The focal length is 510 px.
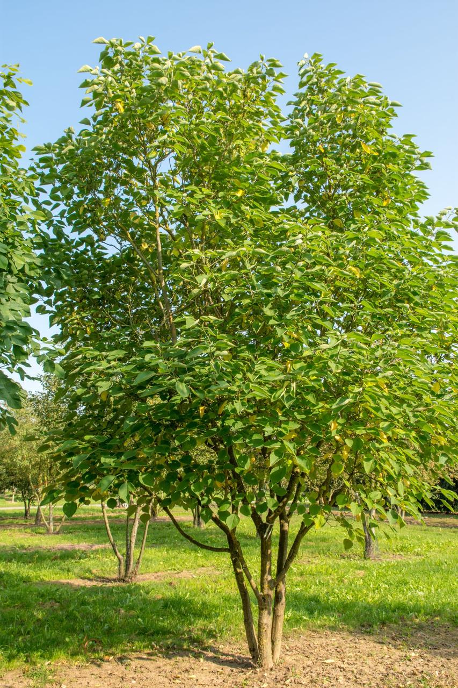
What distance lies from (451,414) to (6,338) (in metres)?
3.83

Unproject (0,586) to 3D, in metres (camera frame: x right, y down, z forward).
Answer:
(-4.49, 4.75, 9.98)

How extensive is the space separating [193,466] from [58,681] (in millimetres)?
3109

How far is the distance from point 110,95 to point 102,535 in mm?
18510

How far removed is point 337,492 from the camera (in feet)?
18.5

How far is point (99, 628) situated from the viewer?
708cm

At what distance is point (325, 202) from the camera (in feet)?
19.9

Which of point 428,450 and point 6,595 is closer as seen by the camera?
point 428,450

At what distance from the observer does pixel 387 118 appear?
5.65 m

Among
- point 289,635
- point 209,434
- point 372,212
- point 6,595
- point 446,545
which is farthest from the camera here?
point 446,545

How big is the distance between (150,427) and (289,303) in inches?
66.3

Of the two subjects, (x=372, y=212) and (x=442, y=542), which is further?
(x=442, y=542)

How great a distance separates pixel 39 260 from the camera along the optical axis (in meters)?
4.80

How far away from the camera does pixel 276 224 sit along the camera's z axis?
5.26 meters

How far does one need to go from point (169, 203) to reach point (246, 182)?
941 mm

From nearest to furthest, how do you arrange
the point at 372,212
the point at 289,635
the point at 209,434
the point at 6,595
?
the point at 209,434, the point at 372,212, the point at 289,635, the point at 6,595

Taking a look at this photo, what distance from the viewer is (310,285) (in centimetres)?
412

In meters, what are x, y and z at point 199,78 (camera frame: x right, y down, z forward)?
(-0.29, -2.64, 5.05)

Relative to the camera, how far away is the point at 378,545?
51.7ft

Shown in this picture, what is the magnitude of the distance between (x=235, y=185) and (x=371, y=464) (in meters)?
2.93

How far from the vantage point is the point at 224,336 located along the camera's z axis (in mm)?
4004

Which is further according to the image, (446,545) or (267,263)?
(446,545)

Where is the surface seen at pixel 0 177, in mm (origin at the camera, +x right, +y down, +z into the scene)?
(-2189, -1595, 4863)
